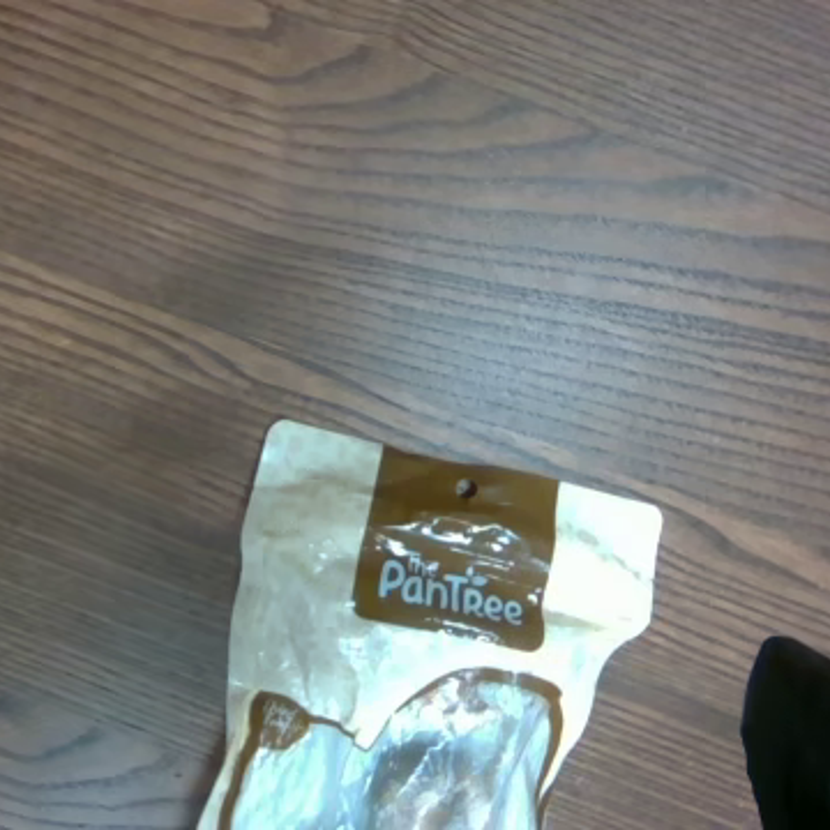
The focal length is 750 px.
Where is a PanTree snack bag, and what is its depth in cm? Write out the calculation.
Pixel: (446, 579)
Edges: (234, 623), (599, 676)
Apparent size = sqrt((599 - 234)**2 + (676 - 623)**2) = 369 px
Actual size ~ 14.0 cm
Depth = focal length * actual size / apparent size = 750 * 14.0 / 369 = 28.5 cm
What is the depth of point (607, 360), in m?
0.288
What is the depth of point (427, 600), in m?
0.265
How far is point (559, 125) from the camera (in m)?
0.285
